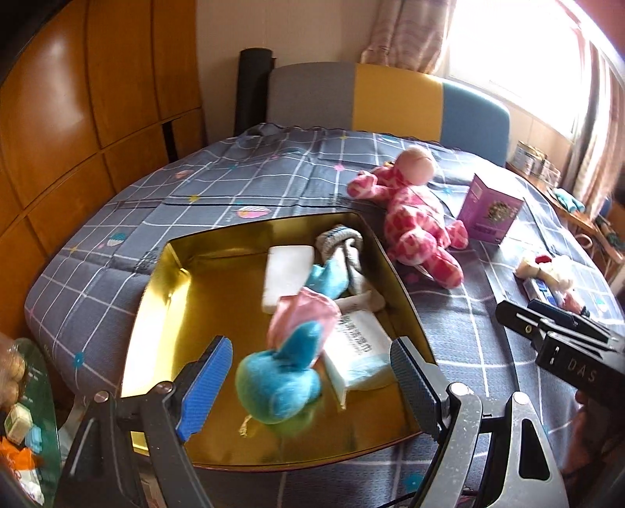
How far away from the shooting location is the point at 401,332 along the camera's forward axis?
0.751 ft

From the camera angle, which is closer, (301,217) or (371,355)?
(371,355)

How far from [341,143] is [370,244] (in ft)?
1.833

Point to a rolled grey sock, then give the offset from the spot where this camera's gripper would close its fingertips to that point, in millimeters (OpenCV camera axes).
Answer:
(346, 250), offset (41, -60, 143)

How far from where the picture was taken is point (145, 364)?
19.7 centimetres

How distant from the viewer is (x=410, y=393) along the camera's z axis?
0.282ft

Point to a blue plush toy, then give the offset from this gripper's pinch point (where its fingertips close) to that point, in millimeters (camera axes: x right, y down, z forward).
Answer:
(279, 385), offset (-21, 42, 21)

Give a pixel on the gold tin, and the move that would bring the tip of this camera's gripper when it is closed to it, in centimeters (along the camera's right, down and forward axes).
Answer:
(156,297), offset (-19.1, -0.4, 12.3)

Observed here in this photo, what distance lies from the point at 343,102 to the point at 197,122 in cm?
84.3

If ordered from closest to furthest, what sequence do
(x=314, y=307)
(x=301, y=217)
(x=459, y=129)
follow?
1. (x=314, y=307)
2. (x=301, y=217)
3. (x=459, y=129)

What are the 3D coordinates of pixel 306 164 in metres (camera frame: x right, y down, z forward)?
(-0.011, -0.284, 0.584)

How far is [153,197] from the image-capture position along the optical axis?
51.4 cm

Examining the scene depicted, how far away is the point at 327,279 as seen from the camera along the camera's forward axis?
0.695 ft

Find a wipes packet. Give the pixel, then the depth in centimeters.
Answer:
(359,360), 20.2 centimeters

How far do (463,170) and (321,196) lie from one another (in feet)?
1.715

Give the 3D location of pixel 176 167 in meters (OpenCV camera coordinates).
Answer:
(-0.449, -0.353, 0.656)

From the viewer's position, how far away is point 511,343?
219 millimetres

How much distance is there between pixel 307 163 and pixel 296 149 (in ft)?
0.397

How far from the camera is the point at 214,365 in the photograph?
92 mm

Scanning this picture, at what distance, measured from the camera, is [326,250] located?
11.14 inches

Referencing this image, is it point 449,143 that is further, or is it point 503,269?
point 449,143
